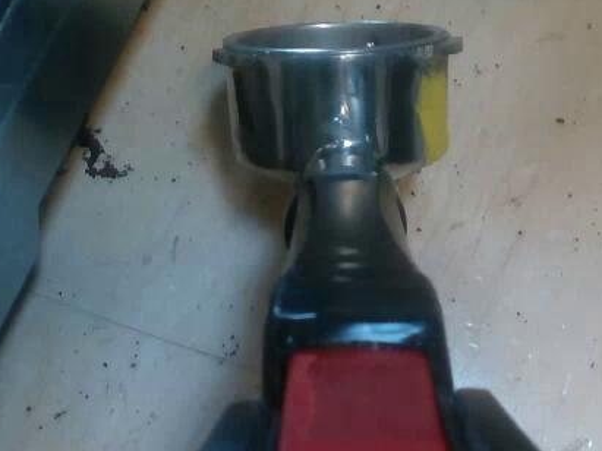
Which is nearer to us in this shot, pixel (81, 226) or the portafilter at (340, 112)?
the portafilter at (340, 112)
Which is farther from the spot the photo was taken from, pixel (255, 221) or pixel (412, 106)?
pixel (255, 221)
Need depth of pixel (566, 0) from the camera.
29.0 cm
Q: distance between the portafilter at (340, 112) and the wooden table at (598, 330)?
10.4 cm
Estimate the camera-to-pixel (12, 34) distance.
21.7 cm
